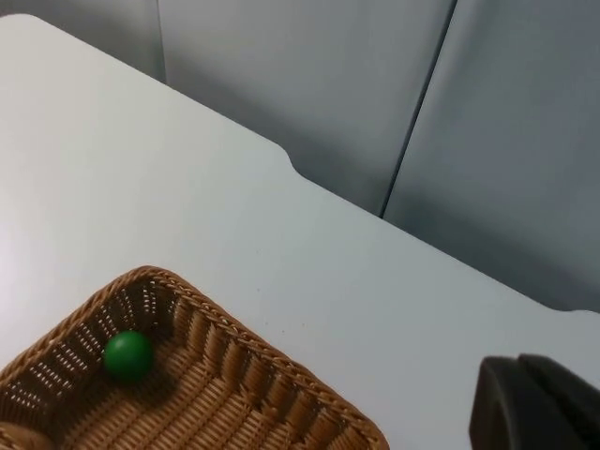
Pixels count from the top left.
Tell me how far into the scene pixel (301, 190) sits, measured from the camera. 0.703 m
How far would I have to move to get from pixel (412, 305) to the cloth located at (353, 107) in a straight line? I'd need a view that shows the cloth, and this one doesn't.
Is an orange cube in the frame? no
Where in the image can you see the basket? (226, 328)
